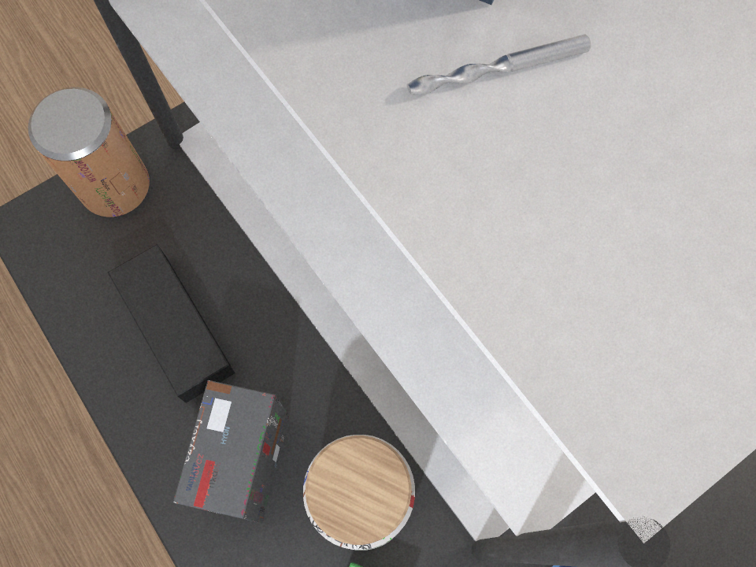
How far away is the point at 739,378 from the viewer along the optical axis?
269 millimetres

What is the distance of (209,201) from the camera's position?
2.490 ft

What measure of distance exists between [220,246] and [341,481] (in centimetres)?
27.4

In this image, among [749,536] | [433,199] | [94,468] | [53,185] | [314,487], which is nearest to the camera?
[433,199]

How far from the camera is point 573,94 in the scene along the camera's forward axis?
0.303 meters

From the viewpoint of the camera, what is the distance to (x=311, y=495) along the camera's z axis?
564 millimetres

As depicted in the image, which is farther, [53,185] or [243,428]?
[53,185]

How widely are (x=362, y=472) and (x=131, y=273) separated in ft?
0.914

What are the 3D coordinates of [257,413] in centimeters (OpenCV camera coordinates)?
(-8.8, 9.5, 59.7)

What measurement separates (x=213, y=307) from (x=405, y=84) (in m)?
0.461

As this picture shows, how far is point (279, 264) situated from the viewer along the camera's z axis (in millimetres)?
732

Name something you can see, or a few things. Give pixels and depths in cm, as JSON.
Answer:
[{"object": "jar", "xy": [359, 492], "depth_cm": 56.5}, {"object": "block", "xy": [170, 323], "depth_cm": 68.8}]

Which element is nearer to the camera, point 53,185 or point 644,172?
point 644,172

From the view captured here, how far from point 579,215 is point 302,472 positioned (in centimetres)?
45.4

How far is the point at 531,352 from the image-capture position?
0.893 feet

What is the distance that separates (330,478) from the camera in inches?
22.35

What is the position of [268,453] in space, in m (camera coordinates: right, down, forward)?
(-0.084, 0.130, 0.628)

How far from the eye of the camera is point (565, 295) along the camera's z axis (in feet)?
0.913
